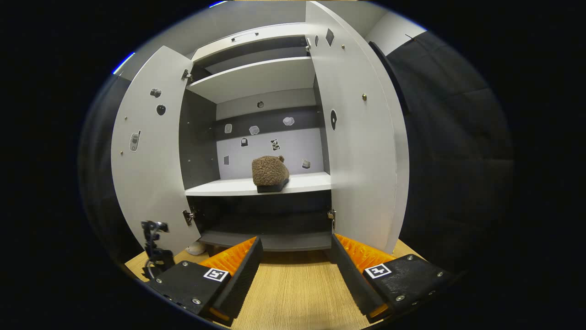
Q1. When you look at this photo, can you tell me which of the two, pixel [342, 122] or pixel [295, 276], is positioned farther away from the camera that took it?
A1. pixel [295, 276]

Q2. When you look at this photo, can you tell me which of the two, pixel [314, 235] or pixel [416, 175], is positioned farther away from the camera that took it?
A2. pixel [416, 175]

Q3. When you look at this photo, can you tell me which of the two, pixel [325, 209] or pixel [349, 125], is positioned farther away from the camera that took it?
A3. pixel [325, 209]

